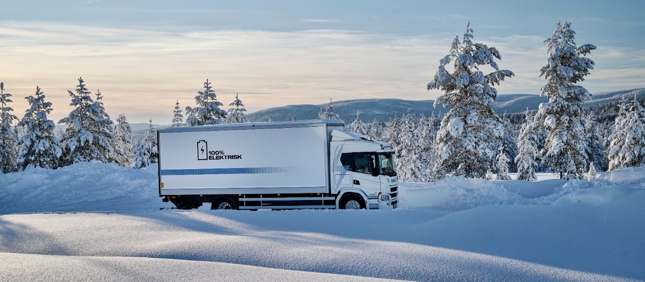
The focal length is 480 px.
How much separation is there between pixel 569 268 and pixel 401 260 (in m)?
3.02

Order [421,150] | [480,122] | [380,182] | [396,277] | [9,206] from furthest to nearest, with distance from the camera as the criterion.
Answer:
[421,150] → [480,122] → [9,206] → [380,182] → [396,277]

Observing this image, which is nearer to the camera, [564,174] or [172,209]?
[172,209]

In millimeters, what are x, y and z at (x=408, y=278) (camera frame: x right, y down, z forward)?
(1473, 2354, 8188)

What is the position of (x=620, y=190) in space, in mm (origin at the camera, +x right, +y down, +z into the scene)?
(8674, 1430, 13898)

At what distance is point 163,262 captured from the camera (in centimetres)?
905

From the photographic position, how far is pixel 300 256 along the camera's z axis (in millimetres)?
9508

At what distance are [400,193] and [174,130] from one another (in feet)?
33.2

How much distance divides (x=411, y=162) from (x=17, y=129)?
53047mm

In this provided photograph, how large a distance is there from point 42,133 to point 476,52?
3835cm

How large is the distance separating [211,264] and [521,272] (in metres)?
5.61

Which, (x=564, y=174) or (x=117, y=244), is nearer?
(x=117, y=244)

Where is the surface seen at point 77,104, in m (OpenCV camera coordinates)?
(-22.04, -3.28, 42.94)

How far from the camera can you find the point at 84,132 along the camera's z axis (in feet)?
140

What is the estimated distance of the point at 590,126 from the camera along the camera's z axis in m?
67.8

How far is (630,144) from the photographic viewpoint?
3953 centimetres

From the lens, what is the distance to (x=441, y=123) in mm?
30188

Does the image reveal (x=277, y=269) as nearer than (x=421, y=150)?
Yes

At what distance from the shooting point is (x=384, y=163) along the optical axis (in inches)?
701

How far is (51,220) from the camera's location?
1553cm

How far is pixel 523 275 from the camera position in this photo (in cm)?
826

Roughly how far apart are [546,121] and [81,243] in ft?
97.3

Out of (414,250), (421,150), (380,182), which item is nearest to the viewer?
(414,250)
